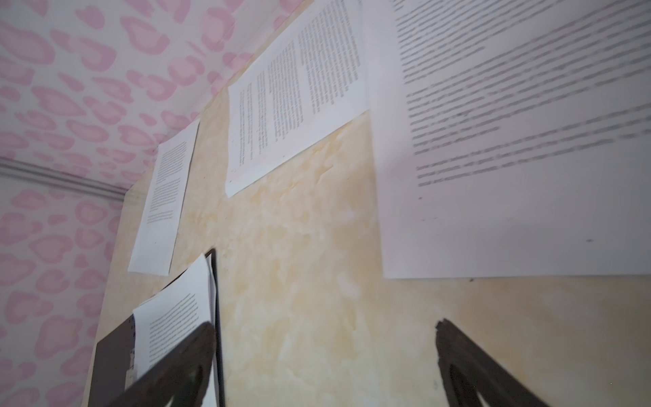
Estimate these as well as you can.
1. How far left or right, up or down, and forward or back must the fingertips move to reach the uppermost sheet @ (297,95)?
30 millimetres to the left, 72 millimetres up and 260 millimetres forward
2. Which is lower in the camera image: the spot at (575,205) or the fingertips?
the fingertips
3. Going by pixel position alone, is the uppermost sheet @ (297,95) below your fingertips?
no
